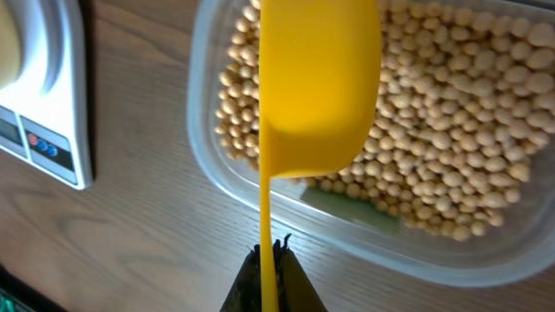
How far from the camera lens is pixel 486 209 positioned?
142mm

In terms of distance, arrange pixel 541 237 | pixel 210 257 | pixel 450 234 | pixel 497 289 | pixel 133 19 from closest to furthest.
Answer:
pixel 541 237 → pixel 450 234 → pixel 497 289 → pixel 133 19 → pixel 210 257

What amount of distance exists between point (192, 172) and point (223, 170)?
11.0 centimetres

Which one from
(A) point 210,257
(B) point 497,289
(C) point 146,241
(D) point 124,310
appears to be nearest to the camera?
(B) point 497,289

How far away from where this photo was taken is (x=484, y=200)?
14.1 cm

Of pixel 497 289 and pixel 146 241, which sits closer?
pixel 497 289

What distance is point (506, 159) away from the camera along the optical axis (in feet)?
0.449

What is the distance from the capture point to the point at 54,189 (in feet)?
1.143

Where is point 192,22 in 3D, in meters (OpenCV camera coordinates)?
(-0.060, -0.093, 0.221)

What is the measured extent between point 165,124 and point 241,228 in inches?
4.19

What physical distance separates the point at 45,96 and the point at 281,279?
0.946 feet

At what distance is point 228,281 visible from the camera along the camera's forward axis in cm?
29.3

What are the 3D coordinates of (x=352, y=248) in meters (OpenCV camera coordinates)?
(0.034, 0.042, 0.148)

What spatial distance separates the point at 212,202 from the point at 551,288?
23.0 centimetres

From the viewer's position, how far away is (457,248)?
0.457 ft

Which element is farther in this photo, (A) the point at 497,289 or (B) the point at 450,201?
(A) the point at 497,289

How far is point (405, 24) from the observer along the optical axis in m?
0.134

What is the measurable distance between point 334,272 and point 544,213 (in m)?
0.151

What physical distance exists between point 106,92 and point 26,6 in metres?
0.079

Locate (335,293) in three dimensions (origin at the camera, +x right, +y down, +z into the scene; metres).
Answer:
(0.045, 0.108, 0.253)

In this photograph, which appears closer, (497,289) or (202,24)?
(202,24)

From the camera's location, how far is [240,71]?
0.515 ft

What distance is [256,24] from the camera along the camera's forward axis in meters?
0.150
